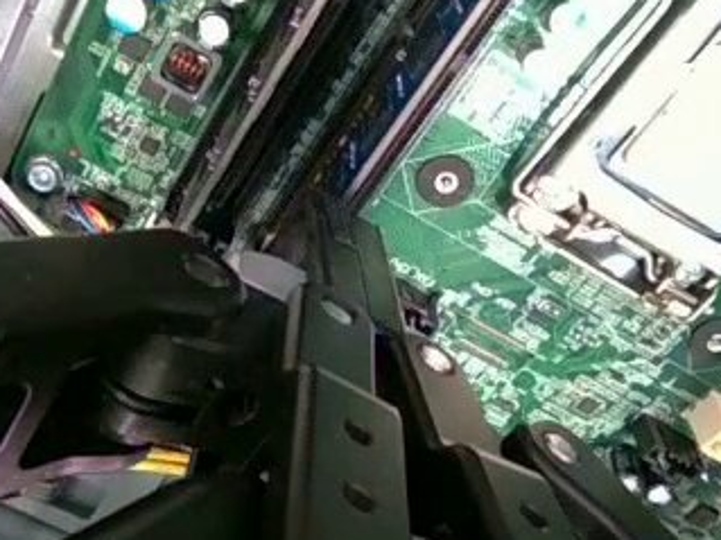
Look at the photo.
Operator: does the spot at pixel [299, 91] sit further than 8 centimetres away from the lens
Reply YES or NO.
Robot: YES
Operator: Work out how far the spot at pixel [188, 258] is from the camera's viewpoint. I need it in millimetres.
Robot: 118 millimetres.
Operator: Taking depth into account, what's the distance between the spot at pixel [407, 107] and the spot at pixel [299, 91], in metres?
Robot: The distance is about 0.021 metres.
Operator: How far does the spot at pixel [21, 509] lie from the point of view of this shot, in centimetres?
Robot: The spot at pixel [21, 509] sits about 25.5 centimetres away.
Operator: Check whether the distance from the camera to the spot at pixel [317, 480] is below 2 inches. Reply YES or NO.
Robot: NO
